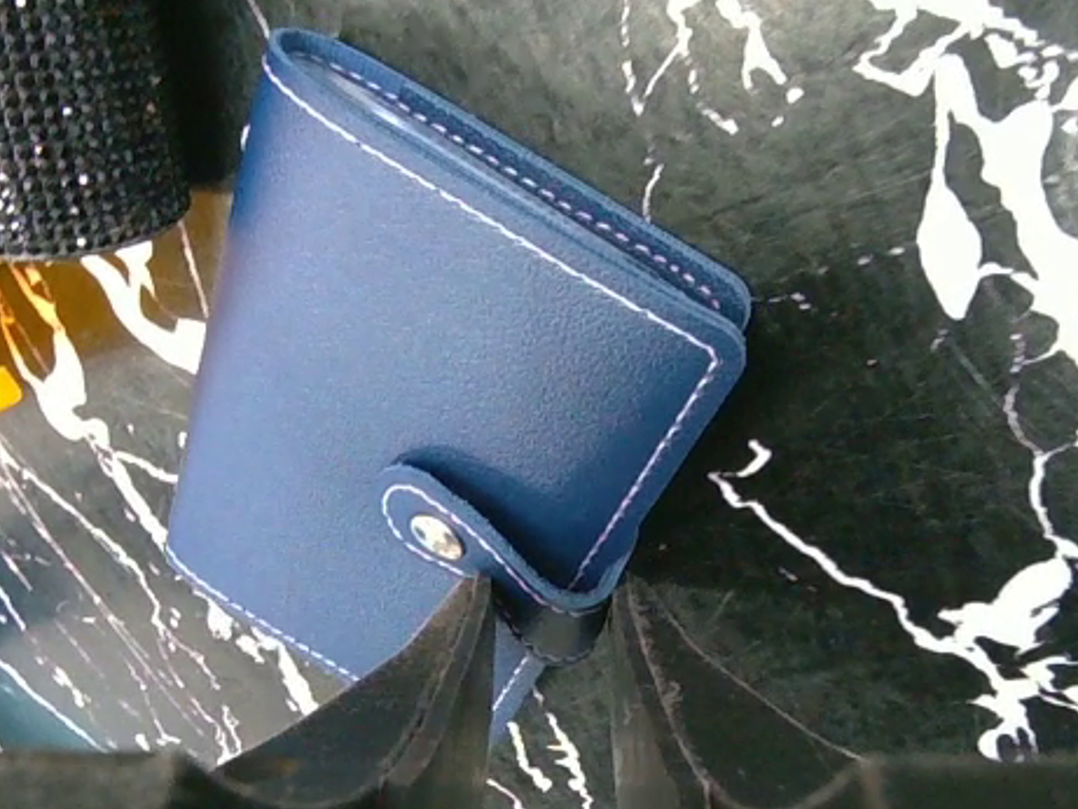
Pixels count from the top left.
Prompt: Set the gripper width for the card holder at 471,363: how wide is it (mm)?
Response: roughly 73mm

